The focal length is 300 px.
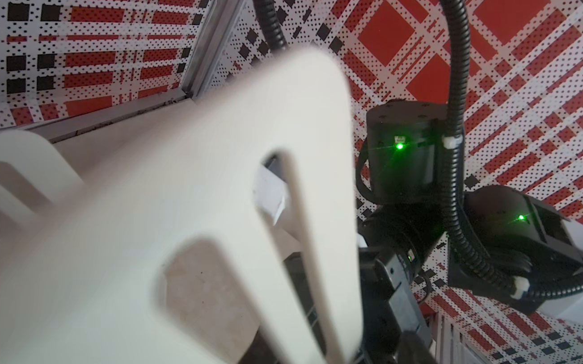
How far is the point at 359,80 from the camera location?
1.750 ft

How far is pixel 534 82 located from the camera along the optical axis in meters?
0.407

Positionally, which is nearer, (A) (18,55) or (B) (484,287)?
(B) (484,287)

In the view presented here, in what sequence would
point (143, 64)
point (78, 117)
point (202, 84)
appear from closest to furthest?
point (78, 117)
point (143, 64)
point (202, 84)

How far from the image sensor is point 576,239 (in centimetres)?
18.7

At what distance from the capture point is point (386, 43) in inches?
19.17

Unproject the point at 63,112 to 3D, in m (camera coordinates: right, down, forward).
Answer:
(-0.330, -0.098, 0.503)

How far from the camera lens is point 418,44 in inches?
18.32

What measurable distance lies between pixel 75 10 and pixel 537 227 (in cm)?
54.4

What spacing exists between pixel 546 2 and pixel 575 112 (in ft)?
0.518

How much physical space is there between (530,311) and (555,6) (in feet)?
1.328

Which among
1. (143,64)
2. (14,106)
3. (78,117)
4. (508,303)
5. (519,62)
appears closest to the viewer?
(508,303)

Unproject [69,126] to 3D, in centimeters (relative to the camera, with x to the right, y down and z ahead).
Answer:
(-31.9, -7.8, 49.7)

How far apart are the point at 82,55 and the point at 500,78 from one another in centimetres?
61.7

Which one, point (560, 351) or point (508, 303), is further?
point (560, 351)

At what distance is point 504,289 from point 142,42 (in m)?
0.585

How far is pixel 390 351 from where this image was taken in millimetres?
165

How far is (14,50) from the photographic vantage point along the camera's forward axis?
16.04 inches

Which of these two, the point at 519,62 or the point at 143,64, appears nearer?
the point at 519,62

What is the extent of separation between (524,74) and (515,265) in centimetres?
36.8

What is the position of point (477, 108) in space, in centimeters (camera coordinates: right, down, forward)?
(31.0, -11.4, 45.8)

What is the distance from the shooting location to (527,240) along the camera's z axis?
179 millimetres

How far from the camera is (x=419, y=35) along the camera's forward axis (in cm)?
45.9
